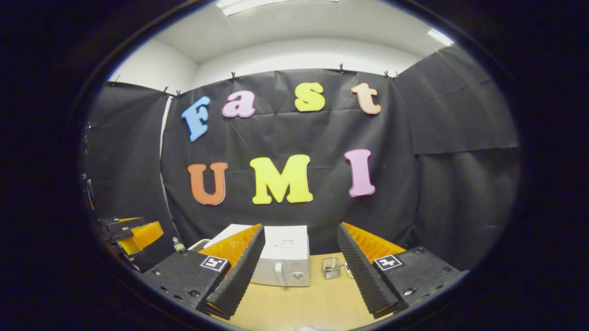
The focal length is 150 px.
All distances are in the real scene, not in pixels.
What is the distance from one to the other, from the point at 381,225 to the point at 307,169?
25.64 inches

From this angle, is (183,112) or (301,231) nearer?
(301,231)

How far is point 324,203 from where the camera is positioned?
2.707 feet

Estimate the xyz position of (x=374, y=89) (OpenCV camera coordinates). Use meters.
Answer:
(0.563, -0.648, 0.793)

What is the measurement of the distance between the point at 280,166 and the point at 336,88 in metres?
0.71

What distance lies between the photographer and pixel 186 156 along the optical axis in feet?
2.63

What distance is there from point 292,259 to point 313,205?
455 millimetres

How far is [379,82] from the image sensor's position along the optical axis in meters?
0.80

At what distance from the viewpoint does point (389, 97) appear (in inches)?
31.03

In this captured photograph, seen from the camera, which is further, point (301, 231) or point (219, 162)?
point (219, 162)

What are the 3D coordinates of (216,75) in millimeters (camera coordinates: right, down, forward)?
(-626, -835, 783)

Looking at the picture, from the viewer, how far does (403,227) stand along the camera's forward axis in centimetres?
76.7

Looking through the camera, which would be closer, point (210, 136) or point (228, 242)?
point (228, 242)

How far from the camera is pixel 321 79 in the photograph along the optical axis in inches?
33.10

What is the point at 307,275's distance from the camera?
39.8 cm

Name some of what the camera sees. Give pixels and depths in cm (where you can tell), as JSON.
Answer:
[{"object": "small wire holder", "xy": [330, 267]}, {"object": "toaster", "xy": [199, 245]}, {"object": "green bottle", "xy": [176, 242]}, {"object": "microwave", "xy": [283, 259], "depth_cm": 40.3}]

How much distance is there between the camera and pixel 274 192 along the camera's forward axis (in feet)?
2.77

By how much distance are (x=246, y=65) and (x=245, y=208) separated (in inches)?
50.18
